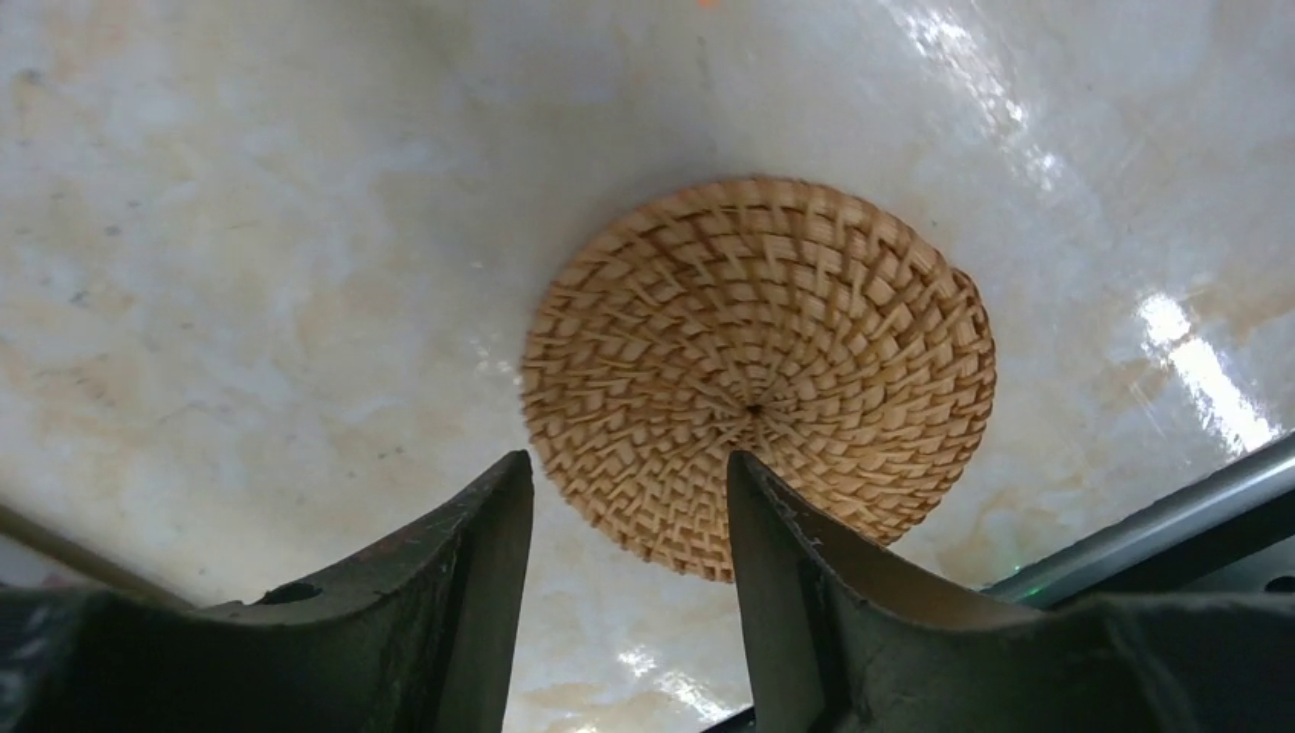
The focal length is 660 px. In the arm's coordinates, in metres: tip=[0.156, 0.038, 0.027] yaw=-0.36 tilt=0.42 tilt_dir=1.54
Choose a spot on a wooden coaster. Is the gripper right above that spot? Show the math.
Wooden coaster: pixel (758, 324)
Where the gripper would land: (637, 435)
Error right in the picture ≈ 0.026 m
Error up in the picture ≈ 0.031 m
Picture right, in the arm's axes = (cos(yaw), sin(yaw)) = (cos(-0.36), sin(-0.36)) = (0.936, -0.352)
Picture up, in the arm's axes = (-sin(yaw), cos(yaw)) = (0.352, 0.936)
Move = error right × picture right + error up × picture up = 0.026 × (0.936, -0.352) + 0.031 × (0.352, 0.936) = (0.035, 0.020) m
Target = tip + move = (0.156, 0.038) + (0.035, 0.020) = (0.191, 0.058) m
Length of the move = √(0.035² + 0.020²) = 0.040 m
Lined up (within 0.02 m)? 0.040 ≥ 0.02, so no
